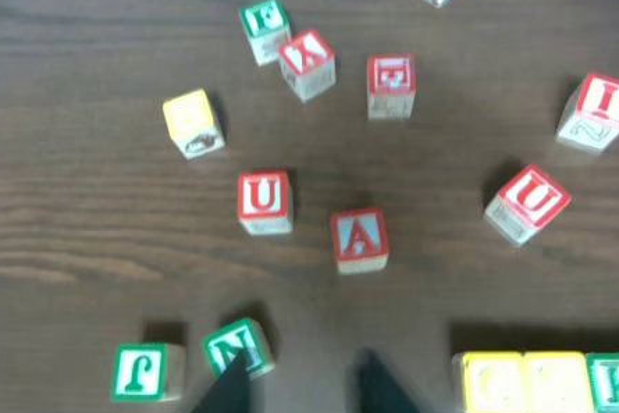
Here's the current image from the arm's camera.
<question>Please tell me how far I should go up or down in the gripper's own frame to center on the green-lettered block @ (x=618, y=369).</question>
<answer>94 millimetres down.</answer>
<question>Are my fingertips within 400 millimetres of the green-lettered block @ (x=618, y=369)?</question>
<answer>Yes.</answer>
